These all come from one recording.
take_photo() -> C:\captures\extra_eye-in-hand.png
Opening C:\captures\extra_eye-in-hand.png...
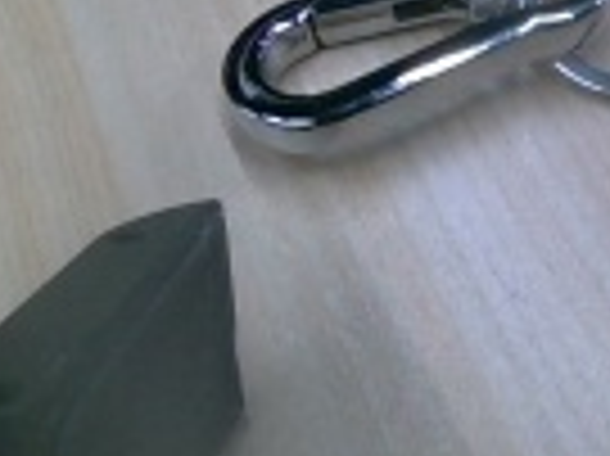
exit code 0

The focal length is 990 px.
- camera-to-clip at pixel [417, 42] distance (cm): 12.6
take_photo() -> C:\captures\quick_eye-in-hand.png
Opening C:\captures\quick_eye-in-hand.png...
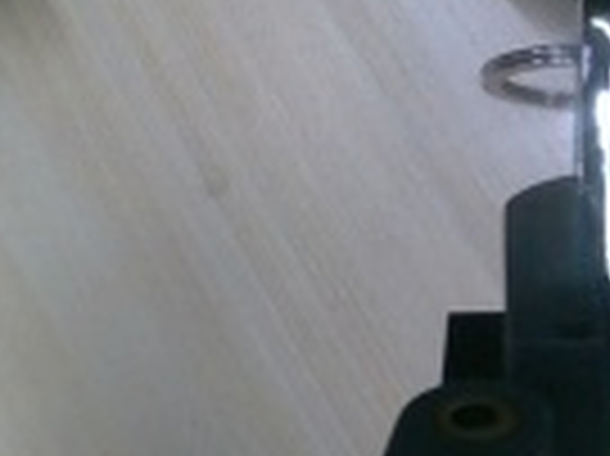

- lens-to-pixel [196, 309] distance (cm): 20.7
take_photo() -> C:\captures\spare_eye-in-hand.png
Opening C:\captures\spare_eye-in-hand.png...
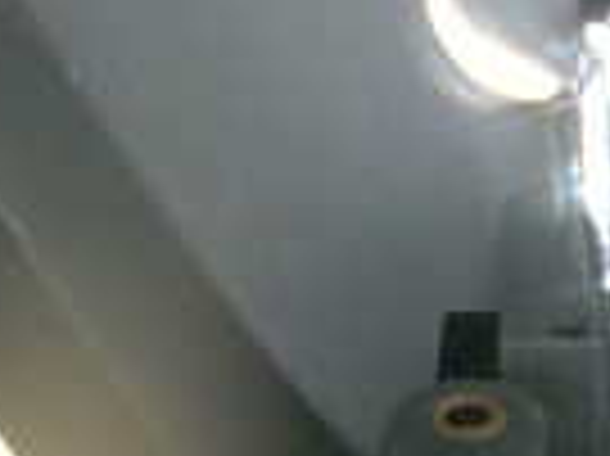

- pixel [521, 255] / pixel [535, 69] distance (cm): 4.3
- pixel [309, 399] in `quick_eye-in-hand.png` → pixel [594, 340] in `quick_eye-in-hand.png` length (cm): 12.8
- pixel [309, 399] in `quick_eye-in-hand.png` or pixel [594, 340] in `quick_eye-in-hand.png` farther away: pixel [309, 399] in `quick_eye-in-hand.png`
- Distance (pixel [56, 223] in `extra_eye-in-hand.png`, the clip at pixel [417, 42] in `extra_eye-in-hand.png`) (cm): 4.8
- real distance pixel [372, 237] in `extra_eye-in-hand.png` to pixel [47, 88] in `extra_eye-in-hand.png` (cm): 4.7
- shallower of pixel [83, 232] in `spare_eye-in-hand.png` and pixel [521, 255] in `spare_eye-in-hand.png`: pixel [521, 255] in `spare_eye-in-hand.png`
